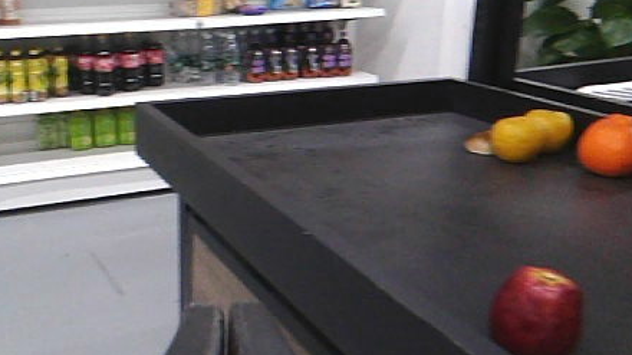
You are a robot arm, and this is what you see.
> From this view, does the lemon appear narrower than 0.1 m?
Yes.
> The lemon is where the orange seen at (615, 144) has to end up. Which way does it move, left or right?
Left.
